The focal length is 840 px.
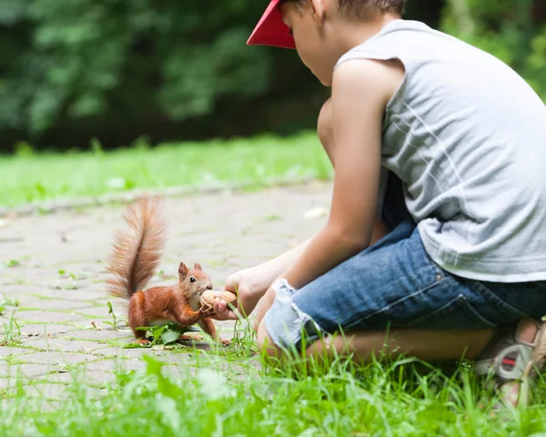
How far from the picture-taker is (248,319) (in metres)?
2.69

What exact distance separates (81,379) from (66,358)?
32 cm

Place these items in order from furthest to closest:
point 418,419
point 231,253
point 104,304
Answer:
point 231,253 → point 104,304 → point 418,419

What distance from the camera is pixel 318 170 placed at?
7.59 metres

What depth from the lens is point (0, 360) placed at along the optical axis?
2537 millimetres

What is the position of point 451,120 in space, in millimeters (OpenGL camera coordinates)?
(450, 246, -2111)

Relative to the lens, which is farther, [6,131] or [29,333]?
[6,131]

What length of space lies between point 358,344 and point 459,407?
0.35 meters

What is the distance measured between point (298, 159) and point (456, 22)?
467cm

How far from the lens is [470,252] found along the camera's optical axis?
2.02 metres

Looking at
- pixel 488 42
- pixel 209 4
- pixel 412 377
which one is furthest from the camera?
pixel 209 4

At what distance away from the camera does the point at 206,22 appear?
16375mm

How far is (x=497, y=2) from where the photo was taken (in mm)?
12195

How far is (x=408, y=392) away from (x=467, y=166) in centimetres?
59

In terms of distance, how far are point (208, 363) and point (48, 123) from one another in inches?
593

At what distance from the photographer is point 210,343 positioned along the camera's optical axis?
2566 mm

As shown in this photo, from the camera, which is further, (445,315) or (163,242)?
(163,242)

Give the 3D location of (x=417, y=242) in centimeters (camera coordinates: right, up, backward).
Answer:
(37, -6, -214)

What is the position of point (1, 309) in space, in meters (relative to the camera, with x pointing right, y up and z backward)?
(-1.05, -0.35, -3.23)

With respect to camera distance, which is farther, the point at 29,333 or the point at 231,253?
the point at 231,253

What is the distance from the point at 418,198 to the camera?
86.7 inches

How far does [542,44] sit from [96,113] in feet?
28.7

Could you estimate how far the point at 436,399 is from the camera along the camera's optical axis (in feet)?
6.30
